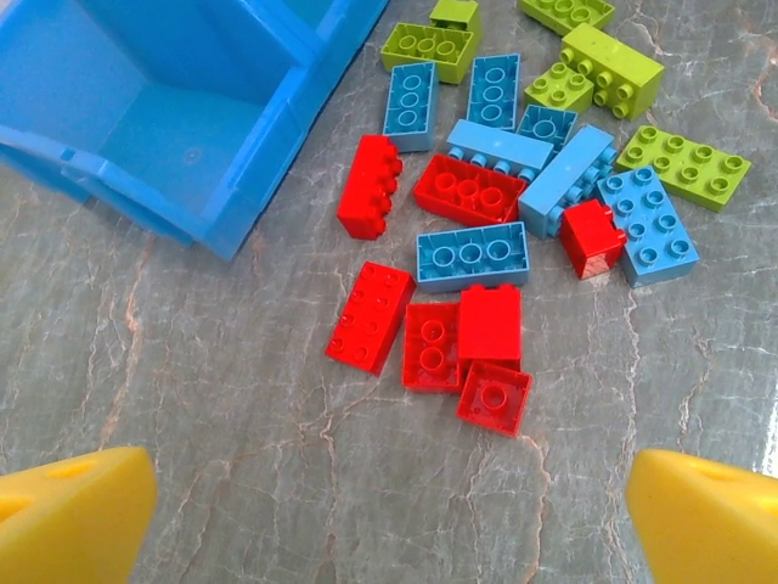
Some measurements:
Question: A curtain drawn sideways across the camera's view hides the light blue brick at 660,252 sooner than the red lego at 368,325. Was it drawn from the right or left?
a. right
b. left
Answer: a

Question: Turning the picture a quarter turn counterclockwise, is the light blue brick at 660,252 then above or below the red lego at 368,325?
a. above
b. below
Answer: a

